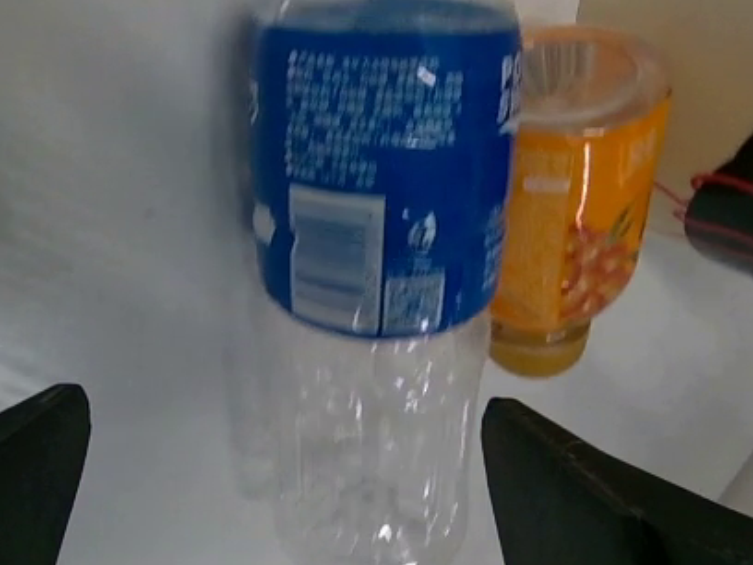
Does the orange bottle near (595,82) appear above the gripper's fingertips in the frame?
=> yes
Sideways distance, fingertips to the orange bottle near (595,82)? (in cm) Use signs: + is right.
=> 8.3
